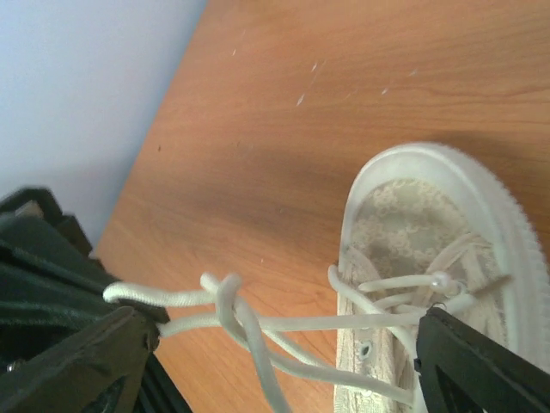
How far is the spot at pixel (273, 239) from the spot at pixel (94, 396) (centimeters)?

The distance is about 24.3 cm.

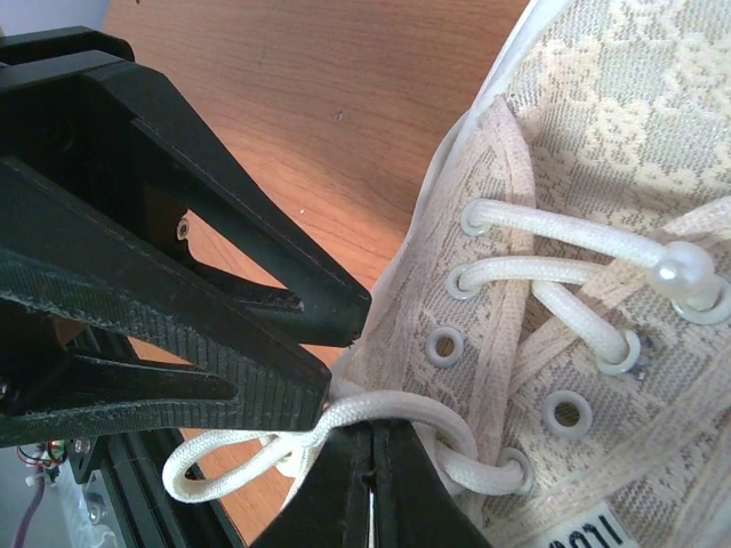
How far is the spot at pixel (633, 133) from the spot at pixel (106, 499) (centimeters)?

The distance is about 38.5 cm.

